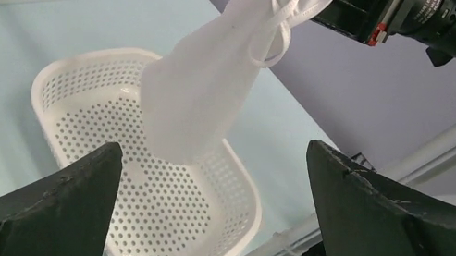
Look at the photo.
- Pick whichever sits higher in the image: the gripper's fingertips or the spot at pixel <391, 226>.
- The gripper's fingertips.
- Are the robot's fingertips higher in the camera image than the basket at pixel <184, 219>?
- Yes.
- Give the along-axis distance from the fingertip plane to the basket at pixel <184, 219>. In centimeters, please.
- 14.0 centimeters.
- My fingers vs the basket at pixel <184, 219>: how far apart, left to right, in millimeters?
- 49 millimeters left.
